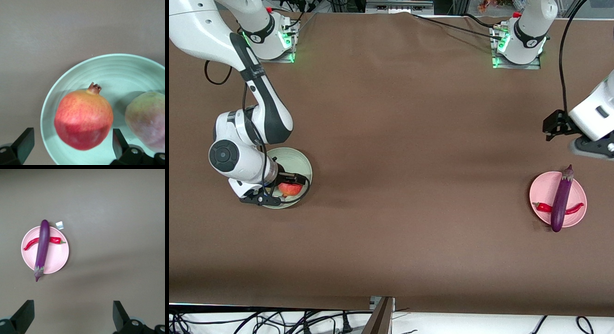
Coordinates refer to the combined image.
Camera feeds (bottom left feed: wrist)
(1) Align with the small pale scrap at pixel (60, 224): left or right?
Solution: left
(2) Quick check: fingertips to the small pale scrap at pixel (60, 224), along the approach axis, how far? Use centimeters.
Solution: 39.9cm
